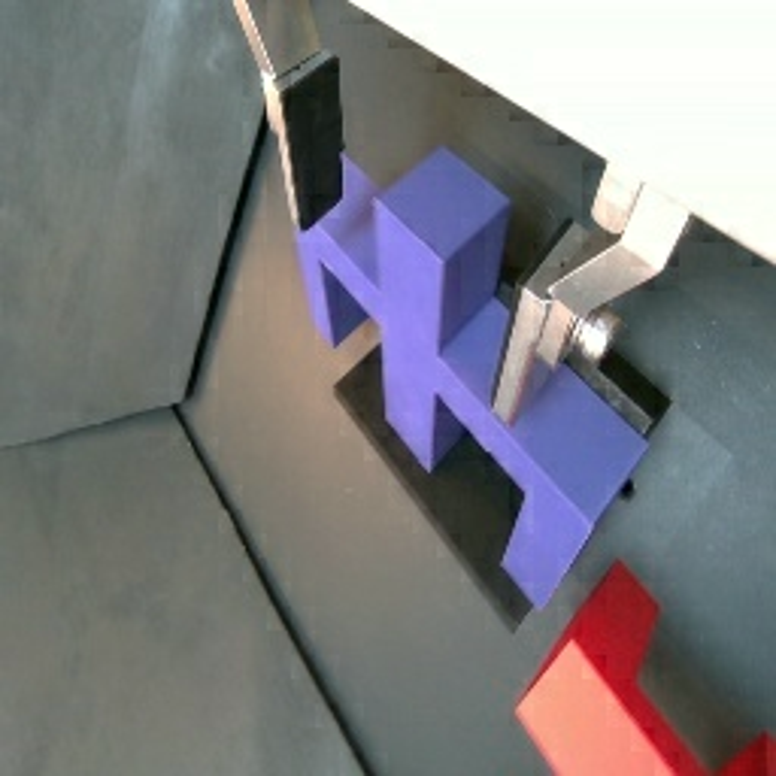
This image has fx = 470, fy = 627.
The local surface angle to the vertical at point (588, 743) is 90 deg.
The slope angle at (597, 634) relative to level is 89 deg.
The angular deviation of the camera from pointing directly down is 37 deg.
